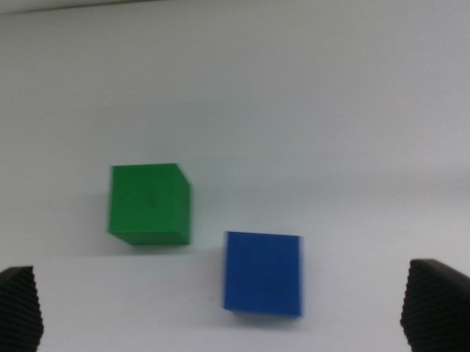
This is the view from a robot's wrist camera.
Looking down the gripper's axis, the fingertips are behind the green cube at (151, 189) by 0.20 meters.
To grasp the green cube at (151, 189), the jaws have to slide left.
